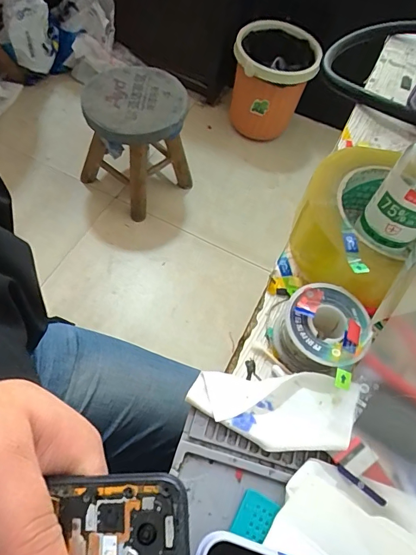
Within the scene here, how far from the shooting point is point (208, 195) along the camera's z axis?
131.5cm

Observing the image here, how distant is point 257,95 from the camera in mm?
1364

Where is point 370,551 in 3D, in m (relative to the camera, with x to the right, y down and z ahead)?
(0.080, 0.135, 0.202)

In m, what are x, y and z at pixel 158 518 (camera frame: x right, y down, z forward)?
(-0.019, 0.091, 0.155)

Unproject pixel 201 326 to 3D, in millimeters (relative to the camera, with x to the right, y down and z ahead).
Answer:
(-18, 126, 1060)

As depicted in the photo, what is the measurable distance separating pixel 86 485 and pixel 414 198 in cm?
23.4

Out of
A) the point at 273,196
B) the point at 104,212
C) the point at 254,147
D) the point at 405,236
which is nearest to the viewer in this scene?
the point at 405,236

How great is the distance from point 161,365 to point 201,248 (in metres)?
0.730

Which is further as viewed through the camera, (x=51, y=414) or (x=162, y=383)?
(x=162, y=383)

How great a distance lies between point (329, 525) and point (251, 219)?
44.82 inches

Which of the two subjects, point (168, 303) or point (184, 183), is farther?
point (184, 183)

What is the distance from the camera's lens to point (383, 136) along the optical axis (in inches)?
16.53

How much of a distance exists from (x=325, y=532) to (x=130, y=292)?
93.0cm

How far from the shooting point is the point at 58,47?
135.8cm

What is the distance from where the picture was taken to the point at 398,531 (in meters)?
0.202

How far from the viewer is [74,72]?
56.85 inches

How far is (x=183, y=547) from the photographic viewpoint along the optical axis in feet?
0.495

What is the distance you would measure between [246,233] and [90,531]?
114.5cm

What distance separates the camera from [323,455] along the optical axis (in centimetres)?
22.6

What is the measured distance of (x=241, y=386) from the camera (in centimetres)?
24.4

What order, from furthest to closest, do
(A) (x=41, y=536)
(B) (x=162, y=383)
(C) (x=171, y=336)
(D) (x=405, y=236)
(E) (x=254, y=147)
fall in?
(E) (x=254, y=147)
(C) (x=171, y=336)
(B) (x=162, y=383)
(D) (x=405, y=236)
(A) (x=41, y=536)

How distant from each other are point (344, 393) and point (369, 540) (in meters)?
0.072

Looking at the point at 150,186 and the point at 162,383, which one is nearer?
the point at 162,383
